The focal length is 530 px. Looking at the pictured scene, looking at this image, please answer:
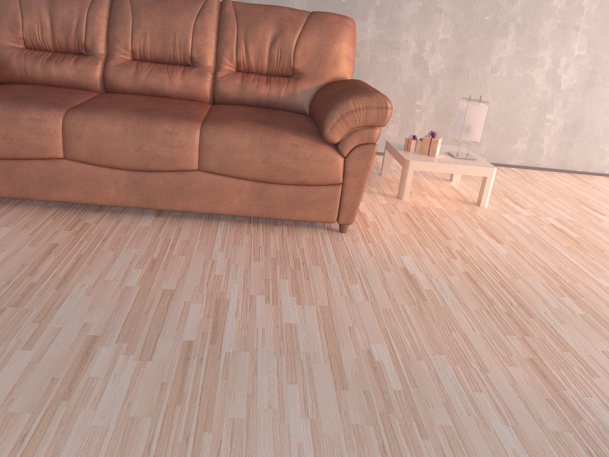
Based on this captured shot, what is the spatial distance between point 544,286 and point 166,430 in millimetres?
1638

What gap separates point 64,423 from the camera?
46.8 inches

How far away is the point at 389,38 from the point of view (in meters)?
3.81

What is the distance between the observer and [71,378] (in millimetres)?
1332

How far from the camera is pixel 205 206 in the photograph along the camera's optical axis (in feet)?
7.71

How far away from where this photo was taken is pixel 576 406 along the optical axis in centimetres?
146

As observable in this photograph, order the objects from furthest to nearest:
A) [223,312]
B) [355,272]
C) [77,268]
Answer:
[355,272] > [77,268] > [223,312]

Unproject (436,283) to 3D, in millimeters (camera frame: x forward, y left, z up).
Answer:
(2083, -520, -217)

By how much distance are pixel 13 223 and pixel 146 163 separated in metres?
0.58

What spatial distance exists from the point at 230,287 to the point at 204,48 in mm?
1472

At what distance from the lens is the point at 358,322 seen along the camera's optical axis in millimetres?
1739

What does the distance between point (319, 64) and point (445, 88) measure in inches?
59.7

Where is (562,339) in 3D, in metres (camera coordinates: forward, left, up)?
(1.79, -0.87, -0.38)

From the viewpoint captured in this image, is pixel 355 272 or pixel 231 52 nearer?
pixel 355 272

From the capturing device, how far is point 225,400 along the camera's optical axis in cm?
132

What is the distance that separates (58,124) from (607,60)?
3864 millimetres

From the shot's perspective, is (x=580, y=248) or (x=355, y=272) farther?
(x=580, y=248)

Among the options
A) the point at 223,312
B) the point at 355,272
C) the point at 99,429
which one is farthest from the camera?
the point at 355,272

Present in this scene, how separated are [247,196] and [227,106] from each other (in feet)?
2.01

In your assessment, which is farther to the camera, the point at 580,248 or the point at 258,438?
the point at 580,248

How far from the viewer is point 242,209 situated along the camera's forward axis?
2.37 m

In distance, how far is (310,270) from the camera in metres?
2.07

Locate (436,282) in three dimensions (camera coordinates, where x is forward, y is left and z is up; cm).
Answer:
(209, -52, -21)
